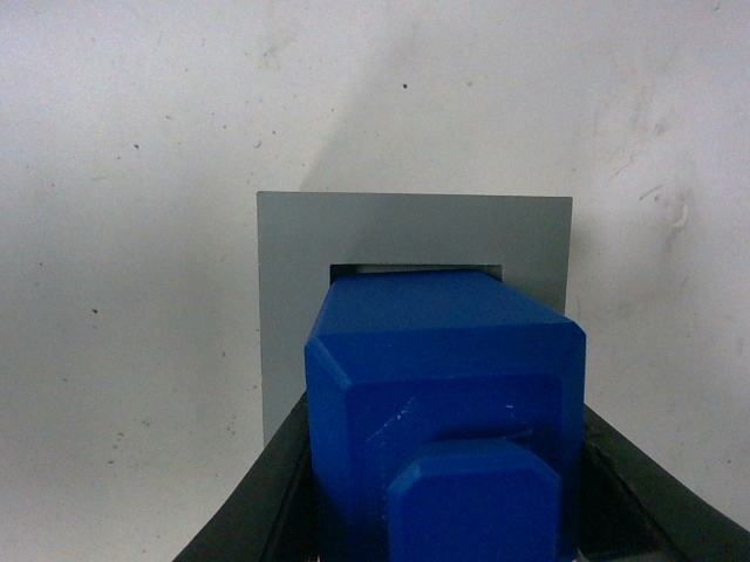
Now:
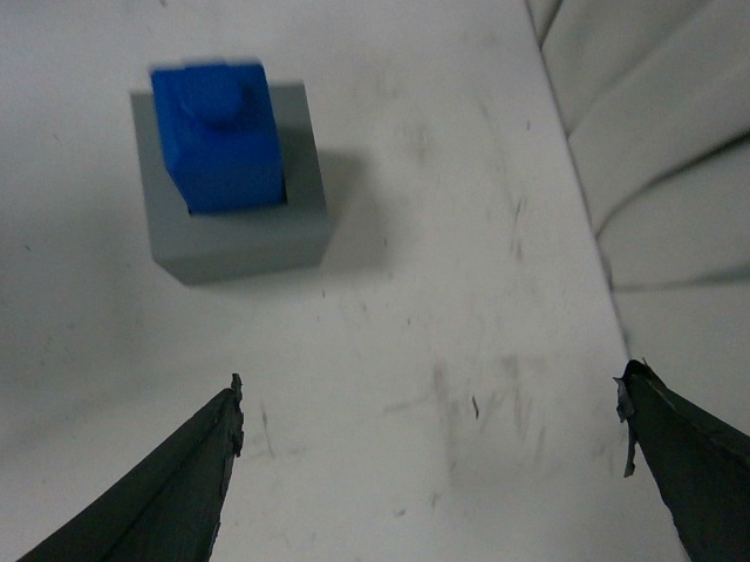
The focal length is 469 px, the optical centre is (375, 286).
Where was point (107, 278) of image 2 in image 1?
[200, 367]
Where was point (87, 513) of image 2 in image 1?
on the gripper
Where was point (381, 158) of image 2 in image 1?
[612, 238]
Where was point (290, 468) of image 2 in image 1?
out of view
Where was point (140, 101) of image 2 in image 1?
[279, 208]
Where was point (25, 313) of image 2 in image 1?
[98, 399]
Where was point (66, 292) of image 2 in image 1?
[148, 379]
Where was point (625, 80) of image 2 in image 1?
out of view
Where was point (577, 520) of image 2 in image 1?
out of view
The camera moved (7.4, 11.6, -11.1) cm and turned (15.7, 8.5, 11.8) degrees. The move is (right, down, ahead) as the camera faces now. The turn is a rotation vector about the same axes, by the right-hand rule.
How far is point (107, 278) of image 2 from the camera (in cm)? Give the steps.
Same point in image 1: (200, 367)
Lens distortion: small
With the camera's turn undone = (200, 367) rotated by (-15.7, -8.5, -11.8) degrees = (130, 571)
Shift in y = 571 - 278 = 293 px
Pixels from centre = 571 - 286 = 285 px
Depth = (focal length * move down - pixels from centre * move ahead) / shift = (469 * 11.6 - 285 * (-11.1)) / 293 = (5440.4 - (-3163.5)) / 293 = 8603.9 / 293 = 29.4 cm
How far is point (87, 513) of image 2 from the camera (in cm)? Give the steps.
Same point in image 1: it moves with the camera, so can't triangulate
Depth by eye ~ 6.7 cm
